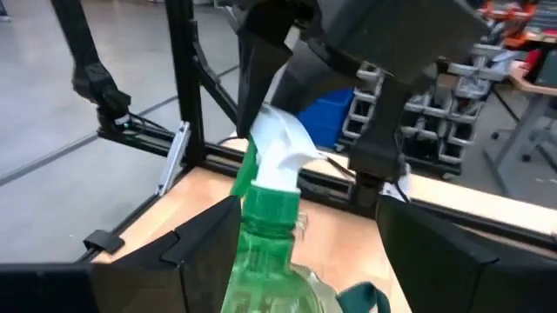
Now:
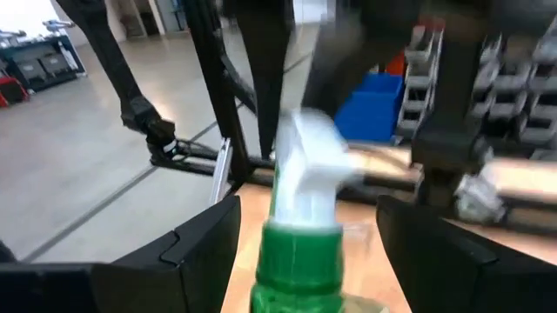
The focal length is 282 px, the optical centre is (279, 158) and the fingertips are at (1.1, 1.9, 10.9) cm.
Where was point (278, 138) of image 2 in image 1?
[257, 128]
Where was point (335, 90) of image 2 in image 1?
[301, 99]
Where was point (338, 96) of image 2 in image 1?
[302, 104]
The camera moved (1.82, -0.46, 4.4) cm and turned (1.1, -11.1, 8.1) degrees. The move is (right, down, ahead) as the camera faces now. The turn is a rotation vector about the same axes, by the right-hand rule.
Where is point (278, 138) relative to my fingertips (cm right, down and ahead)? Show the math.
Same point in image 1: (257, 128)
Lens distortion: small
Without the rotation = (257, 128) rotated by (-1.1, 11.1, -8.1) degrees = (308, 133)
Shift in x = 308 - 278 = 30 px
Pixels from centre = 308 - 279 = 29 px
Depth = (focal length · move right - pixels from centre · move ahead) / shift = (282 · 1.82 - 29 · 4.4) / 30 = (513.24 - 127.6) / 30 = 385.64 / 30 = 12.9 cm
Right of the camera = (x - centre x) · depth / focal length = (278 - 279) · 12.9 / 282 = 0.0 cm
Down from the camera = (y - centre y) · depth / focal length = (138 - 158) · 12.9 / 282 = -0.9 cm
Offset = (right, down, depth) - fingertips = (0.0, -0.9, 12.9) - (1.1, 1.9, 10.9) = (-1.1, -2.8, 2.0) cm
Is that point where the fingertips would close? no
